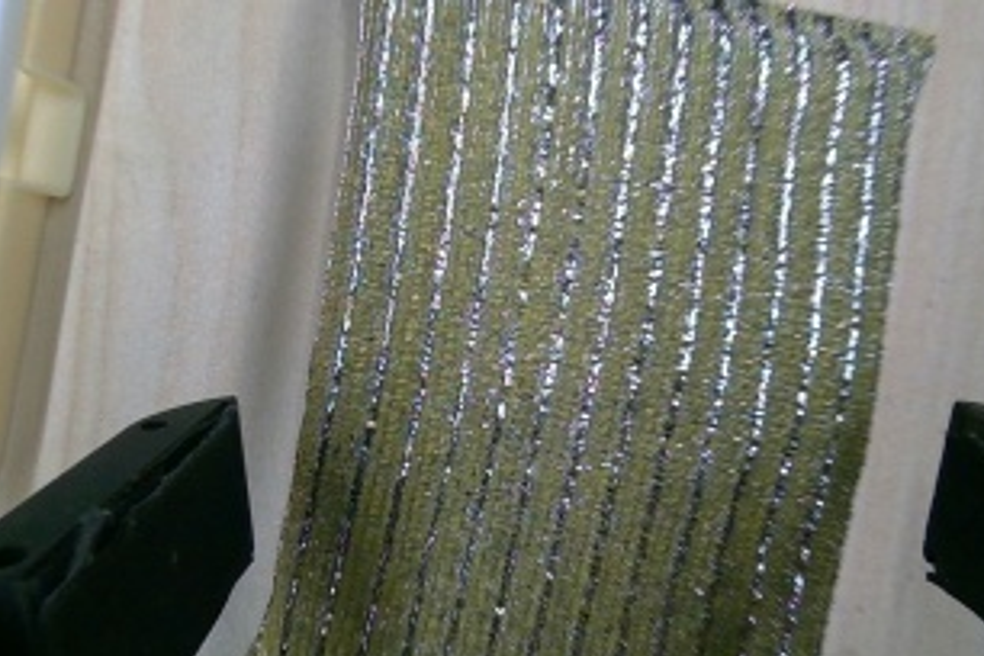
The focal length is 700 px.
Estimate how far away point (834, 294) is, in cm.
12.2
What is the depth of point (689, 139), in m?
0.121
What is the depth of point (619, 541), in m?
0.122
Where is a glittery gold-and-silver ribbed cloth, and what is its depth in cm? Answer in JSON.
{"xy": [596, 355], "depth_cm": 12.1}
